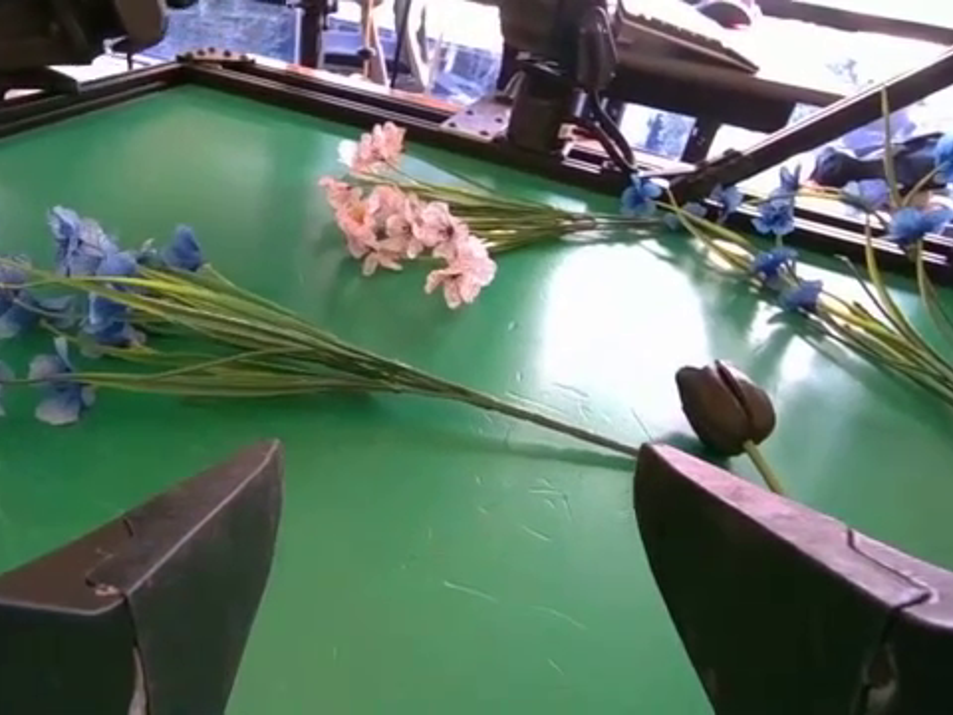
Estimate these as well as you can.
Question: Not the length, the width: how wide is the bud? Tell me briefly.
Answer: I'd say 1.3 in.

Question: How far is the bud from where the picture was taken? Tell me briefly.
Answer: I'd estimate 11.3 in.

